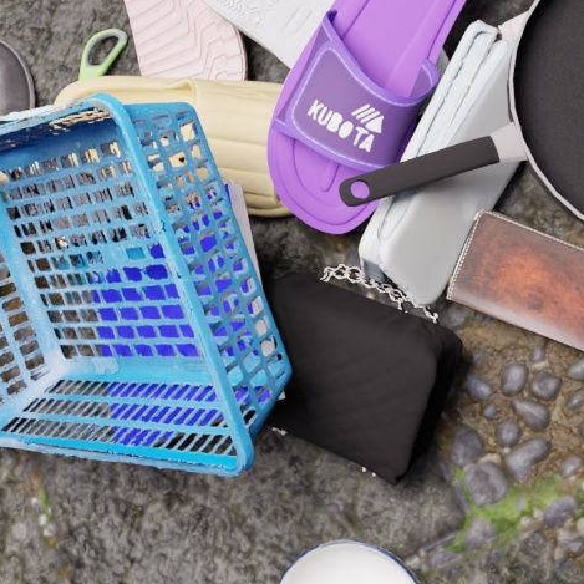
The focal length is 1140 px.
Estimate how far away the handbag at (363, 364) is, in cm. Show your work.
Edge pixels: (264, 283), (461, 367)
True size across the line of sight ~ 16.3 cm
Size in the image = sqrt((461 - 264)**2 + (367 - 283)**2) = 214 px
Depth = focal length * true size / size in the image = 1140 * 16.3 / 214 = 86.8 cm
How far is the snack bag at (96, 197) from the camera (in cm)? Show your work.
Edge pixels: (9, 212), (182, 199)
True size across the line of sight ~ 15.1 cm
Size in the image = sqrt((182 - 9)**2 + (212 - 199)**2) = 173 px
Depth = focal length * true size / size in the image = 1140 * 15.1 / 173 = 99.5 cm
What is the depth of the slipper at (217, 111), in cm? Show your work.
Edge pixels: (54, 100), (273, 111)
True size across the line of sight ~ 18.0 cm
Size in the image = sqrt((273 - 54)**2 + (111 - 100)**2) = 219 px
Depth = focal length * true size / size in the image = 1140 * 18.0 / 219 = 93.7 cm
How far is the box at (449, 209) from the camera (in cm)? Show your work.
Edge pixels: (524, 14), (389, 280)
True size across the line of sight ~ 22.5 cm
Size in the image = sqrt((524 - 389)**2 + (280 - 14)**2) = 298 px
Depth = focal length * true size / size in the image = 1140 * 22.5 / 298 = 86.1 cm
